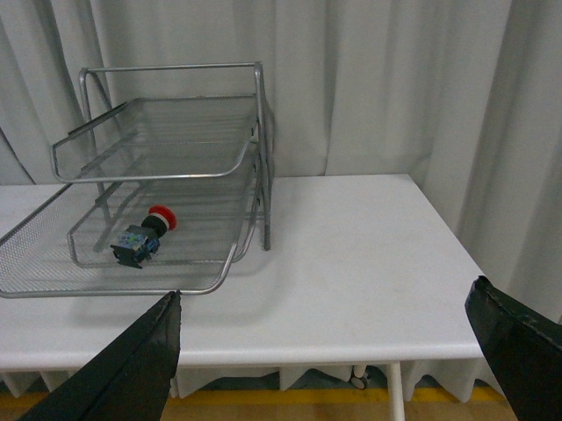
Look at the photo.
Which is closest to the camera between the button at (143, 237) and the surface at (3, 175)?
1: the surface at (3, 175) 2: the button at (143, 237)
2

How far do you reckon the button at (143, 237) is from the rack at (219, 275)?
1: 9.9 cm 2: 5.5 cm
1

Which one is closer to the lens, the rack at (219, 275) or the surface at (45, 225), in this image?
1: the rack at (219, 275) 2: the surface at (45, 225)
1

